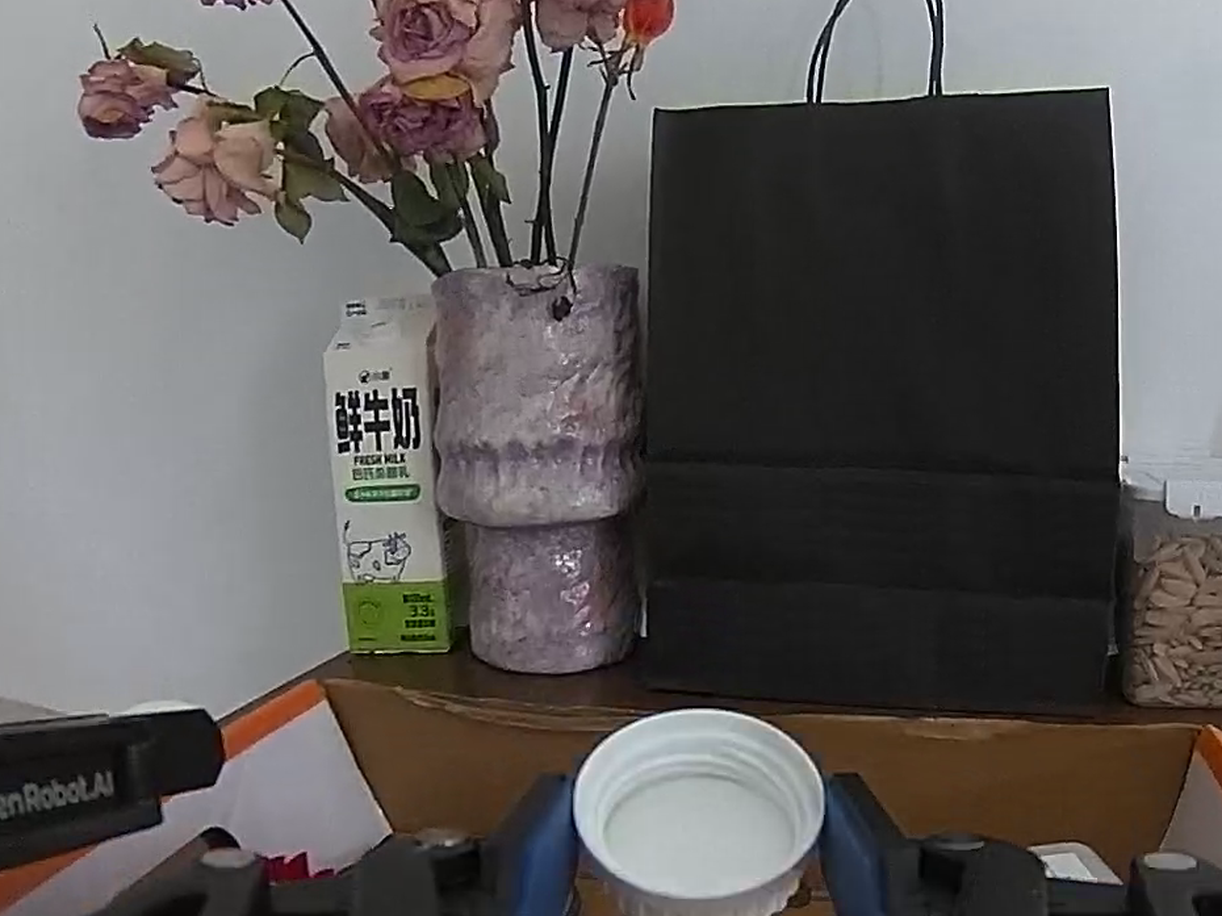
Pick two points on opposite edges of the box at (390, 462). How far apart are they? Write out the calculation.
Actual size: about 23.2 cm
Edge pixels: (376, 301), (408, 650)
Size in the image = sqrt((408 - 376)^2 + (650 - 301)^2) = 350 px
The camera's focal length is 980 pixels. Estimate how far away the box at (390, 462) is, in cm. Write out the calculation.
Depth = focal length * actual size / size in the image = 980 * 23.2 / 350 = 65.0 cm
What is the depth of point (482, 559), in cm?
58.5
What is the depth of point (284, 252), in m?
0.690
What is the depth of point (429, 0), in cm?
40.0
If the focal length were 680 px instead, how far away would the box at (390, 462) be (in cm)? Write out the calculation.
Depth = focal length * actual size / size in the image = 680 * 23.2 / 350 = 45.1 cm
